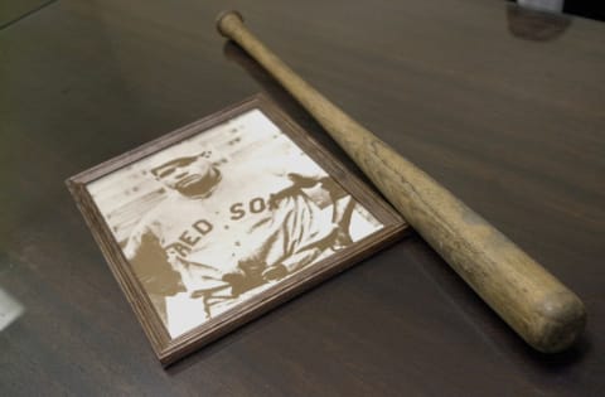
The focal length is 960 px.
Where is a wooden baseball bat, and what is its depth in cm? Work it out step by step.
Pixel: (439, 216)
Edge pixels: (219, 17), (575, 339)
Size in pixels = √((575 - 219)² + (339 - 17)²) = 480 px
True size ≈ 61.3 cm
Distance = focal length · true size / size in pixels = 960 · 61.3 / 480 = 122.6 cm
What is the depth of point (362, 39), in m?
1.710
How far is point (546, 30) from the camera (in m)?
1.631
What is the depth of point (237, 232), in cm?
136.4
